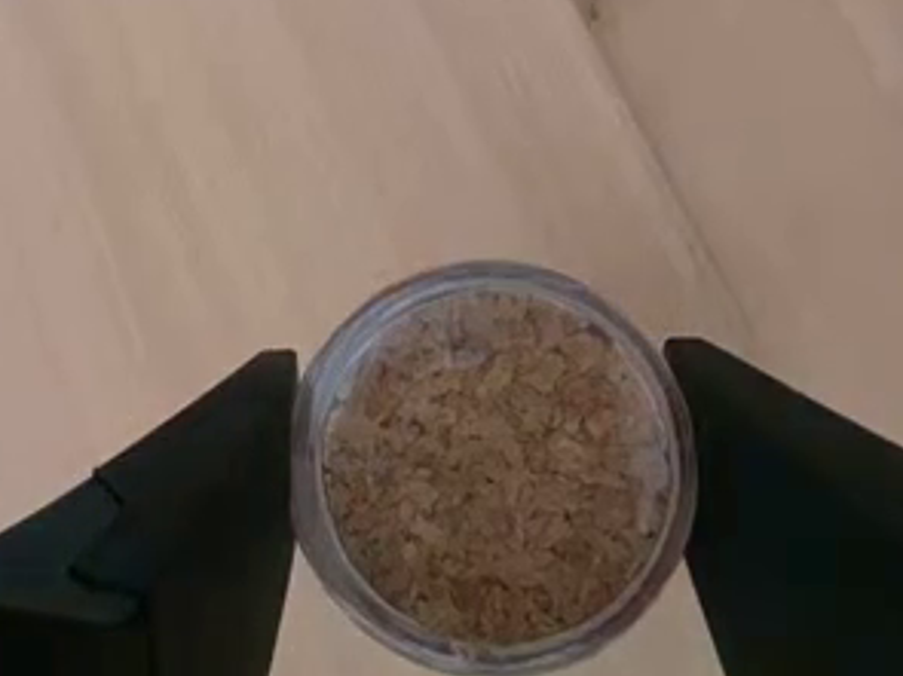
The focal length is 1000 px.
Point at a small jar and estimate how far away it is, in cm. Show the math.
Pixel: (528, 282)
Opposite edges: (494, 264), (494, 674)
Apparent span = 674 − 264 = 410 px
Physical span ≈ 3.5 cm
Distance = focal length × physical span / apparent span = 1000 × 3.5 / 410 = 8.5 cm
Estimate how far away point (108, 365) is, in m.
0.180
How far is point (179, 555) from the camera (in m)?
0.063
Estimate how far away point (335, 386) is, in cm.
9.0
